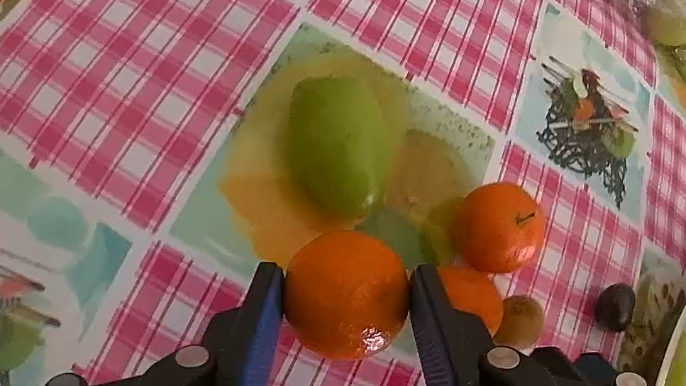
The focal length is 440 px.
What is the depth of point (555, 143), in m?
0.23
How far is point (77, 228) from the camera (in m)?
0.14
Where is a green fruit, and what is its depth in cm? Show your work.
Location: (340, 145)
Opposite edges: (340, 77), (340, 216)
Size in pixels = 216 - 77 = 139 px
True size ~ 5.1 cm
Depth = focal length * true size / size in pixels = 440 * 5.1 / 139 = 16.1 cm
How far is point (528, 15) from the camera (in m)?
0.25
